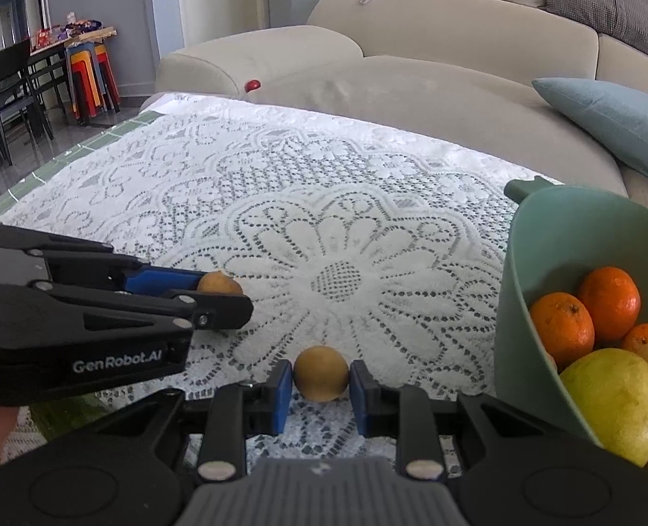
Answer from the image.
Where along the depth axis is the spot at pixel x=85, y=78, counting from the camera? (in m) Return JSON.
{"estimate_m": 1.799}
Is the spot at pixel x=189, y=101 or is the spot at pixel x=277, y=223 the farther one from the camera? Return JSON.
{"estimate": "spot at pixel x=189, y=101"}
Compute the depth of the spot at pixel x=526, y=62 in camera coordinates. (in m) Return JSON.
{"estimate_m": 0.793}
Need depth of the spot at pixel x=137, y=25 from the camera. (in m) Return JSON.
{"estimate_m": 1.699}
